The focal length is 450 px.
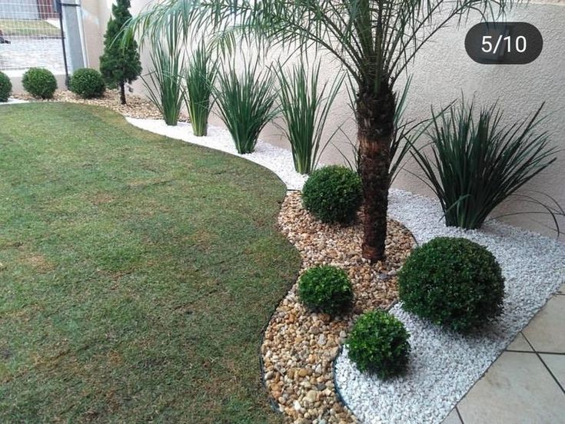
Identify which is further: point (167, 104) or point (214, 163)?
point (167, 104)

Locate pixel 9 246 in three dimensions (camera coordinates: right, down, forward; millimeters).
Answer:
(-1645, 211, 2713)

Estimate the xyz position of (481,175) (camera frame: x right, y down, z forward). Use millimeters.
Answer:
(1267, -232, 2865)

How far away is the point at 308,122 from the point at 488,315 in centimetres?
238

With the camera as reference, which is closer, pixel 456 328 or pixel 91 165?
pixel 456 328

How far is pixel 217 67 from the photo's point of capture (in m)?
4.70

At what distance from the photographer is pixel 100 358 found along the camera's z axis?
75.2 inches

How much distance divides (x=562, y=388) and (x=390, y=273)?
985mm

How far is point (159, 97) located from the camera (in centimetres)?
661

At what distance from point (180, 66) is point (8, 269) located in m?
4.10

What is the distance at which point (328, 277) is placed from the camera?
7.31 ft

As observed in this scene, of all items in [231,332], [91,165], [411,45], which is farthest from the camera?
[91,165]

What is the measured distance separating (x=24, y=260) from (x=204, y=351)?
1.33 m

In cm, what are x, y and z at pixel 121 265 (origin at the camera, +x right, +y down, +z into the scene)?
(-93, 31, 259)

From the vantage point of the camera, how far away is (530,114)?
2994 millimetres

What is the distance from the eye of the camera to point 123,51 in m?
6.01

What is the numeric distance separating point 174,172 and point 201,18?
7.25 feet

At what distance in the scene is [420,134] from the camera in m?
3.27

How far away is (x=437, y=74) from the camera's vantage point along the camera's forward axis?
3391 millimetres

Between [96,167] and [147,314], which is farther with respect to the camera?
[96,167]

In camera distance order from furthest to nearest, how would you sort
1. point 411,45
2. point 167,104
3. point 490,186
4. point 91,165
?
point 167,104, point 91,165, point 411,45, point 490,186

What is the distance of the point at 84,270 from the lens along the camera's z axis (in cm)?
251

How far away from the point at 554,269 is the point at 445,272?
114 cm
